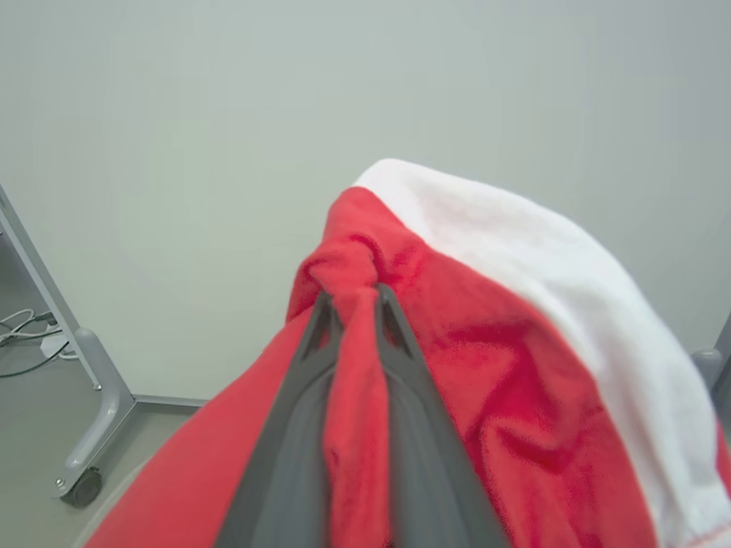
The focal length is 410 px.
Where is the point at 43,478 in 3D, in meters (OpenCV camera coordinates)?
(-0.606, 0.386, 0.738)

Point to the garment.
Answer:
(501, 379)

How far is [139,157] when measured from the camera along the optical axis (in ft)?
1.654

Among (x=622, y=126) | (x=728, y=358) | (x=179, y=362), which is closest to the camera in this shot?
(x=622, y=126)

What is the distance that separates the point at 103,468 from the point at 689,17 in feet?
3.365

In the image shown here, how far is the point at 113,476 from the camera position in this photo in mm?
698

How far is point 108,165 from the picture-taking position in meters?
0.517

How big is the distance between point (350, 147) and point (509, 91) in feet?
0.574

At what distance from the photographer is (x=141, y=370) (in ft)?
2.475

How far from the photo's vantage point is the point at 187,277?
60.3 cm

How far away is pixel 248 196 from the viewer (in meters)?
0.510

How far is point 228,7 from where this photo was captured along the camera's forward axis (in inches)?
15.68

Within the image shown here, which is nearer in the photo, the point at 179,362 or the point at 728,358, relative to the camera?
the point at 728,358

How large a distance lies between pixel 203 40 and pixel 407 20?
0.704ft

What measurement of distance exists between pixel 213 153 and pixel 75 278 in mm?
364

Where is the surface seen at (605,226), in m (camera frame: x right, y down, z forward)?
(0.272, -0.053, 0.452)

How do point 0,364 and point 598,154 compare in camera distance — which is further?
point 0,364

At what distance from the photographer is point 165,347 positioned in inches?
27.65
